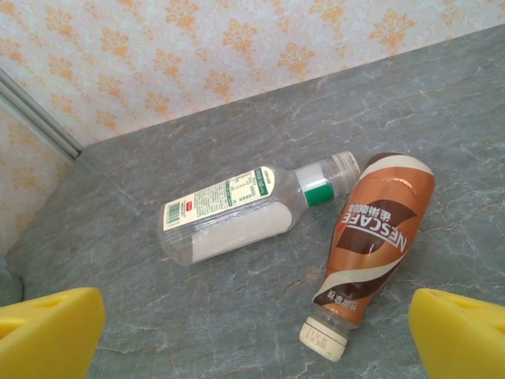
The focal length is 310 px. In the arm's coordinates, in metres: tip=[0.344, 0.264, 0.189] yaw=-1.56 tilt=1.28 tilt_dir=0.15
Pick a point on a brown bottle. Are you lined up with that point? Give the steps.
Brown bottle: pixel (378, 232)
Going straight down, the gripper lands: below the image
Offset right in the image ≈ 0.044 m
Offset up in the image ≈ 0.092 m
Image right, in the arm's axes = (cos(yaw), sin(yaw)) = (cos(-1.56), sin(-1.56)) = (0.011, -1.000)
Image up, in the arm's axes = (-sin(yaw), cos(yaw)) = (1.000, 0.011)
Move = offset right · image right + offset up · image up = 0.044 · (0.011, -1.000) + 0.092 · (1.000, 0.011) = (0.092, -0.043) m
Target = tip + move = (0.344, 0.264) + (0.092, -0.043) = (0.436, 0.221) m
Distance to move = √(0.092² + (-0.043)²) = 0.102 m
Lined up (within 0.02 m)? 0.102 ≥ 0.02, so no
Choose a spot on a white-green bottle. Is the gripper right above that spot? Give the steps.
White-green bottle: pixel (230, 208)
Going straight down, the gripper lands: below the image
Offset right in the image ≈ -0.073 m
Offset up in the image ≈ 0.148 m
Image right, in the arm's axes = (cos(yaw), sin(yaw)) = (cos(-1.56), sin(-1.56)) = (0.011, -1.000)
Image up, in the arm's axes = (-sin(yaw), cos(yaw)) = (1.000, 0.011)
Move = offset right · image right + offset up · image up = -0.073 · (0.011, -1.000) + 0.148 · (1.000, 0.011) = (0.147, 0.075) m
Target = tip + move = (0.344, 0.264) + (0.147, 0.075) = (0.491, 0.339) m
Distance to move = √(0.147² + 0.075²) = 0.165 m
Lined up (within 0.02 m)? 0.165 ≥ 0.02, so no
